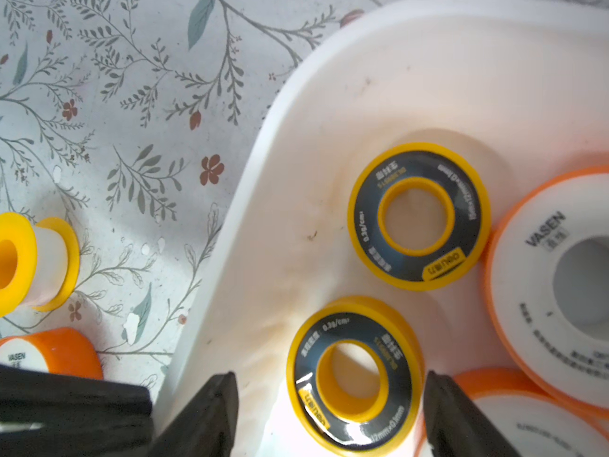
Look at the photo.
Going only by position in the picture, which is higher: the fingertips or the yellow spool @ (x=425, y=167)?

the yellow spool @ (x=425, y=167)

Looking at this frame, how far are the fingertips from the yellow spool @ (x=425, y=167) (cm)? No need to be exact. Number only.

8

